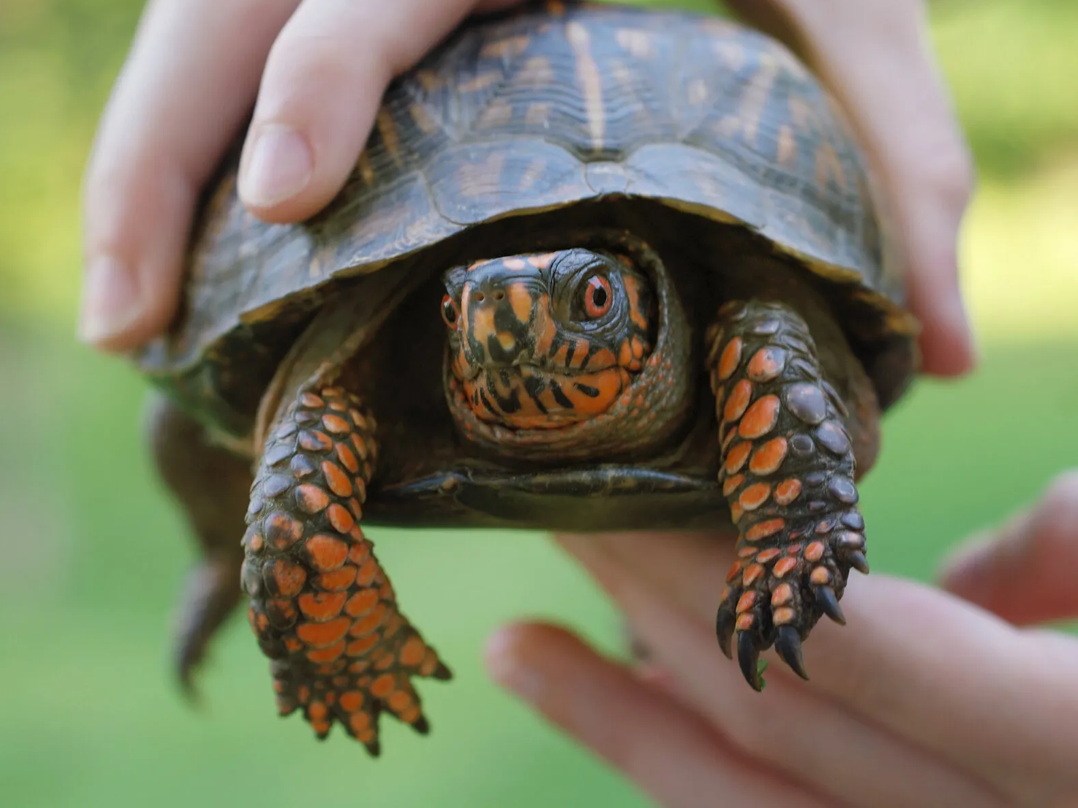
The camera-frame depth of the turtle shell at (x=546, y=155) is 21 centimeters.
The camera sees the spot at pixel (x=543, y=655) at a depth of 29 centimeters.
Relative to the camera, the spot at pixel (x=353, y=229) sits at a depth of 21 centimeters.
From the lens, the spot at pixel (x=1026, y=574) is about 31 centimeters away.
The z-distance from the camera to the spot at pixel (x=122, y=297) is 25 centimeters.
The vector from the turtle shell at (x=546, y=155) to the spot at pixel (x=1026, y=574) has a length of 15 centimeters.
